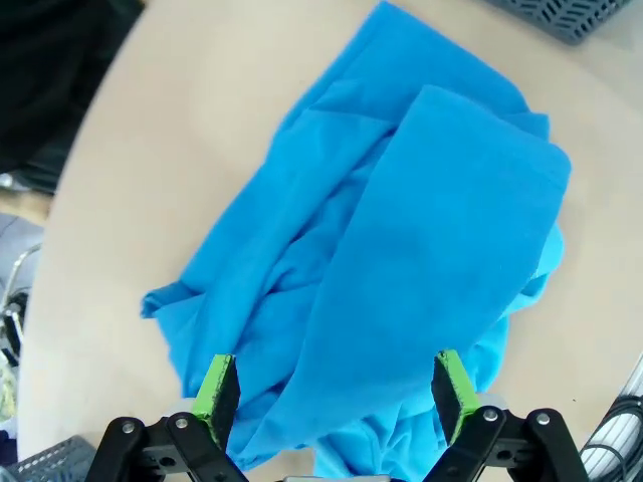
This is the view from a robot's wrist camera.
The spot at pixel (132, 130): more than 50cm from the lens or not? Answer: No.
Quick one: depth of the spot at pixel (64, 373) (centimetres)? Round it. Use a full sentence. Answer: From the lens, the spot at pixel (64, 373) is about 32cm away.
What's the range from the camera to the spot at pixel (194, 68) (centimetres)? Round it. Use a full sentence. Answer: The z-distance from the camera to the spot at pixel (194, 68) is 29cm.
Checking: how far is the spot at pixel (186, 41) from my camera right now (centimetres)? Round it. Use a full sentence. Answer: The distance from the camera to the spot at pixel (186, 41) is 29cm.
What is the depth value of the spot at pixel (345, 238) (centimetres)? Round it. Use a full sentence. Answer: Relative to the camera, the spot at pixel (345, 238) sits at a depth of 19cm.
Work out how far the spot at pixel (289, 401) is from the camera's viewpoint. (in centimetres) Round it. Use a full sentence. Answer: The camera depth at the spot at pixel (289, 401) is 18cm.
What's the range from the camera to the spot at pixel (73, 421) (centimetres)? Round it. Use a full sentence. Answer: The depth of the spot at pixel (73, 421) is 33cm.
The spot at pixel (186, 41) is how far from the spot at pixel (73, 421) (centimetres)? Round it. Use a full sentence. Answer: Measured point to point, the spot at pixel (73, 421) and the spot at pixel (186, 41) are 44cm apart.
